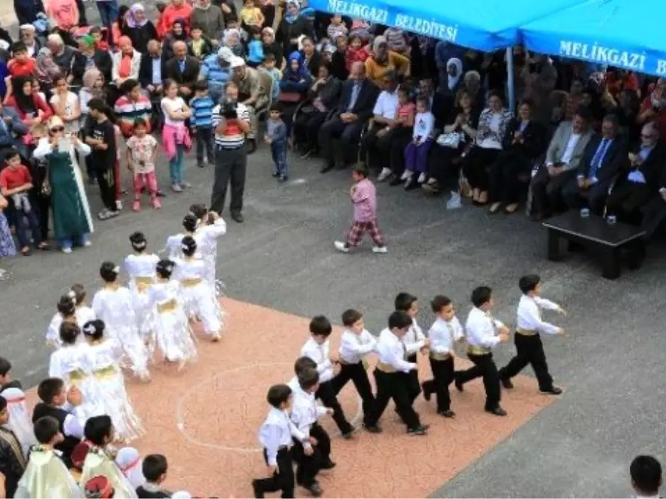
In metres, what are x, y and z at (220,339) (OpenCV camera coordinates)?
(-1.17, 0.94, 13.09)

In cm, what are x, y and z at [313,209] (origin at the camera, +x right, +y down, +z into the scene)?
(-26, -53, 1678)

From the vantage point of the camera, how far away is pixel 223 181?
16208mm

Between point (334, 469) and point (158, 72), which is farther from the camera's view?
point (158, 72)

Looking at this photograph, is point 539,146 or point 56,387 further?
point 539,146

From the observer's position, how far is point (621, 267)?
14481 millimetres

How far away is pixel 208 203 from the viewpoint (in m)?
17.0

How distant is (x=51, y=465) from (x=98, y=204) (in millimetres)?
8860

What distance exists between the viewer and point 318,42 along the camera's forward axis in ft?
70.1

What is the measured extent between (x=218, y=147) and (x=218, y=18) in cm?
565

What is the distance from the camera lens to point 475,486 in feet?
33.9

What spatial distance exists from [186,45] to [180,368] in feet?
27.2

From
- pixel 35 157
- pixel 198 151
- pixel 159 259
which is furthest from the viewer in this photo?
pixel 198 151

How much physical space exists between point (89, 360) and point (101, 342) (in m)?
0.20

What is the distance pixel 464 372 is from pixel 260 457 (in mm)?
2049

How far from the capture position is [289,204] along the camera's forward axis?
17.0 m

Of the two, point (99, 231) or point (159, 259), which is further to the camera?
point (99, 231)

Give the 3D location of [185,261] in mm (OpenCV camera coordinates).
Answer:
(-1497, 120, 12752)

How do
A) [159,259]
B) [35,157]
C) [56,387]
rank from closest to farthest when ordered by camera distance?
[56,387]
[159,259]
[35,157]

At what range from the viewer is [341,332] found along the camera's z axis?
13130mm

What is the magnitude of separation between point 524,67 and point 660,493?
9.11 m

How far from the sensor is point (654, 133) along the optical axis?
15.1m

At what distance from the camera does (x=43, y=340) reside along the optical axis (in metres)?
13.3
